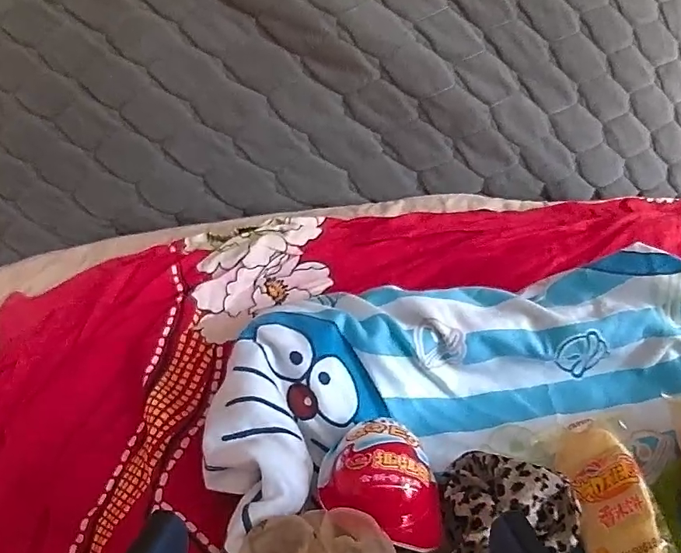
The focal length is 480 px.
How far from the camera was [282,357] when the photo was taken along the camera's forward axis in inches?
9.54

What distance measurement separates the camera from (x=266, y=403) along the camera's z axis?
0.218 metres

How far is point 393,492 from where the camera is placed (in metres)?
0.176

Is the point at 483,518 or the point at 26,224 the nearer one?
the point at 483,518

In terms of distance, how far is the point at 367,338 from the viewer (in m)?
0.249

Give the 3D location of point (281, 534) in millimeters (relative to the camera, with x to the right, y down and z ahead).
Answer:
(-22, 93, 157)

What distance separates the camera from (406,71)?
39.4cm

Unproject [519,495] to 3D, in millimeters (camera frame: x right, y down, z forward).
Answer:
(77, 89, 179)

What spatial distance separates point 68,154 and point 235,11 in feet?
0.651

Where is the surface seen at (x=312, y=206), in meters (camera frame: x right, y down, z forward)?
(-0.026, -0.068, 0.460)

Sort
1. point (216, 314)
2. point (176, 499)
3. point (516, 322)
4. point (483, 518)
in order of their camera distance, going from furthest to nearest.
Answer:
point (216, 314)
point (516, 322)
point (176, 499)
point (483, 518)

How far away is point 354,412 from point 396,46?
0.308 metres

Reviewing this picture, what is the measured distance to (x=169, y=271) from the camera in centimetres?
34.4

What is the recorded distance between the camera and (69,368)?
0.291 meters

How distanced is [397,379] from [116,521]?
6.71 inches

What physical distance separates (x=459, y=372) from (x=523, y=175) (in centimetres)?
27.6

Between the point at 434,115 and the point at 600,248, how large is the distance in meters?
0.185

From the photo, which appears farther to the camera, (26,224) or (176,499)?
(26,224)

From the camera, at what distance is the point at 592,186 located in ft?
1.508

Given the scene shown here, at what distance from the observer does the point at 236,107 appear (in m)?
0.400

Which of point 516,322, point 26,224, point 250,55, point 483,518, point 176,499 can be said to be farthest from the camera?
point 26,224

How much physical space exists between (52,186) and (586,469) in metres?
0.482
